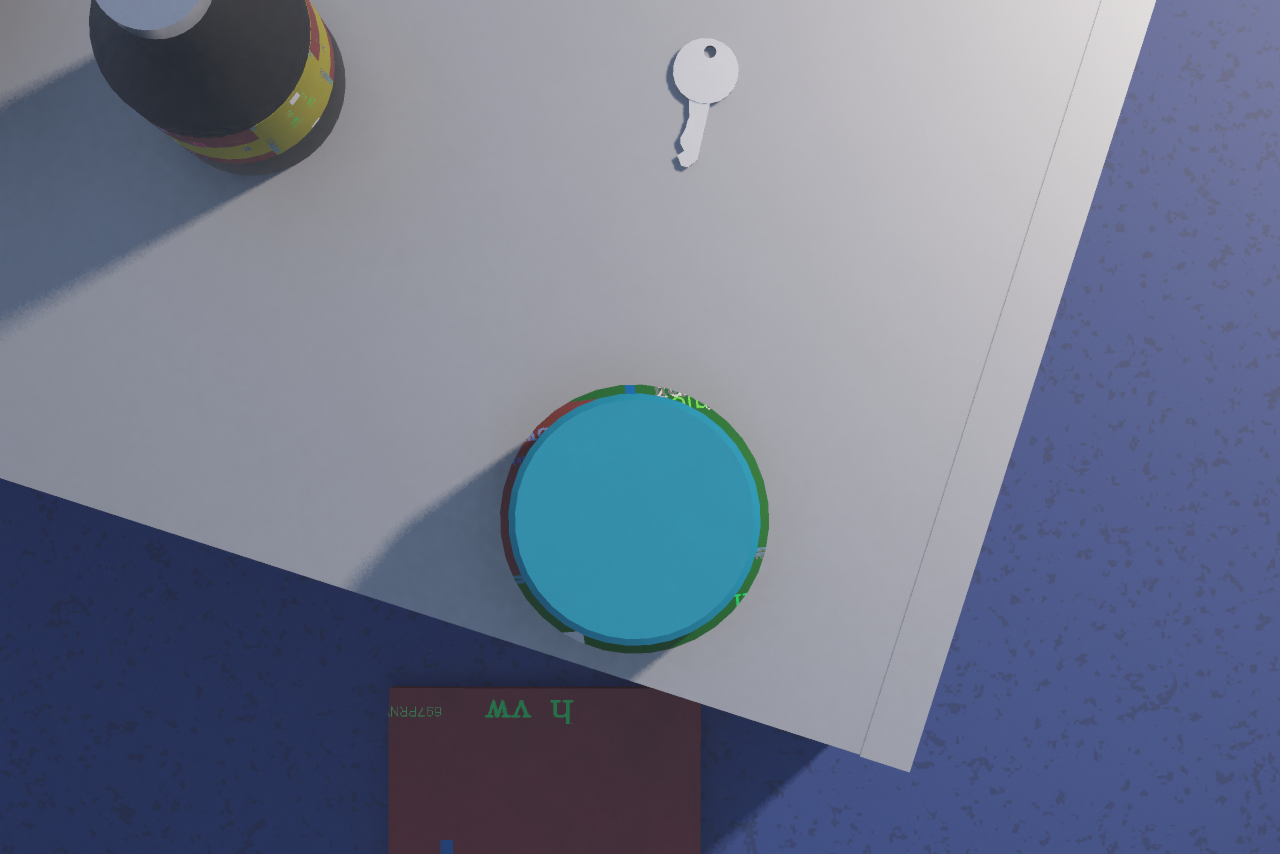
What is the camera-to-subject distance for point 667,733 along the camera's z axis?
4.334 feet

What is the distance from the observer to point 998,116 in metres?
1.083

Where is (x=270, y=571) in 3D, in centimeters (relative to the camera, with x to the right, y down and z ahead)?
(-14.6, 5.7, 133.6)

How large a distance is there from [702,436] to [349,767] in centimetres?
39.6

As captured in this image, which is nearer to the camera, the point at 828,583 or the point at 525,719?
the point at 828,583

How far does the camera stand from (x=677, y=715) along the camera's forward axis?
1321 millimetres

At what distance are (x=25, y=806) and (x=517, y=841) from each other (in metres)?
0.196

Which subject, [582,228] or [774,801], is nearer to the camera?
[582,228]

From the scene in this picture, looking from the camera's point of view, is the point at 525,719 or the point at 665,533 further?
the point at 525,719

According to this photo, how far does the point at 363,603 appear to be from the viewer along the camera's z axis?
4.381 ft

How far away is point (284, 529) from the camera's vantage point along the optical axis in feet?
3.544

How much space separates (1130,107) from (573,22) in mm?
335

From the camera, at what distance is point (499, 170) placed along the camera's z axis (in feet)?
3.551

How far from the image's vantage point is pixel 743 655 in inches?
42.49

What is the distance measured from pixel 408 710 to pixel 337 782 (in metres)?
0.043

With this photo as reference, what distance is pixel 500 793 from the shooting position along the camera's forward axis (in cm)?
132.1

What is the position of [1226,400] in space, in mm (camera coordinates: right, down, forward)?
(233, -11, 1337)
